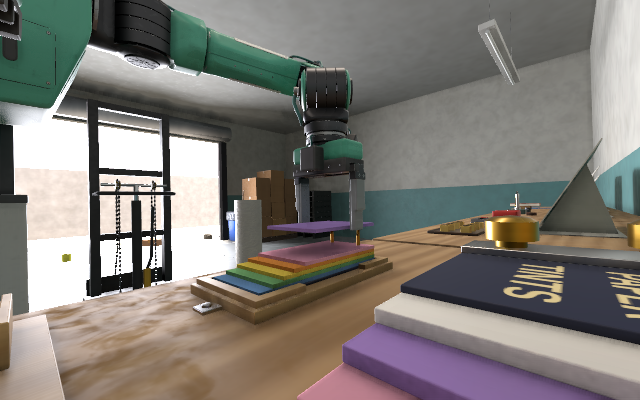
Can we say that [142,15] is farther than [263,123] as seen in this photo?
No

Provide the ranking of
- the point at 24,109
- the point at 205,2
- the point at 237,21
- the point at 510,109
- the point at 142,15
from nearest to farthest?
the point at 24,109, the point at 142,15, the point at 205,2, the point at 237,21, the point at 510,109

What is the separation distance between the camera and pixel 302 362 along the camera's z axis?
7.55 inches

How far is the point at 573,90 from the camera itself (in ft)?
14.14

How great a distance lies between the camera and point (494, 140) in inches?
198.27

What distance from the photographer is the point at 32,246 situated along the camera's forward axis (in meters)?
6.95

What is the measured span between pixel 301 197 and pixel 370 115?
680.8 centimetres

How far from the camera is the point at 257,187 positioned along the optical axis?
21.488ft

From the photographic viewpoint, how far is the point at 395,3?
123.01 inches

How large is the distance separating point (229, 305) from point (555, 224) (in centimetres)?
100.9

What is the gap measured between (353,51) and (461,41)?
5.030 ft

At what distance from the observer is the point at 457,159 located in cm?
546.6

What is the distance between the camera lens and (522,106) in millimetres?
4750

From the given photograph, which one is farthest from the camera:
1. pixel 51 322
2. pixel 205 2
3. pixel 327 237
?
pixel 327 237

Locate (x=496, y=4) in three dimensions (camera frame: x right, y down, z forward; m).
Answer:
(2.052, -2.273, 3.180)

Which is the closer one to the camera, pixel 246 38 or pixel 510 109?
pixel 246 38

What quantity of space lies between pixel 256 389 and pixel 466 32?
4.72 m

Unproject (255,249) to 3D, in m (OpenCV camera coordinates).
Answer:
(-0.810, 0.622, 3.436)

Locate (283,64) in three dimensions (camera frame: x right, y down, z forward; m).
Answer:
(-0.091, -0.339, 0.685)

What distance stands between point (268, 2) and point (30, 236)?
33.819ft

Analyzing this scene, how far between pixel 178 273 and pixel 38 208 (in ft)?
26.87

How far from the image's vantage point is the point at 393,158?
6.40 meters
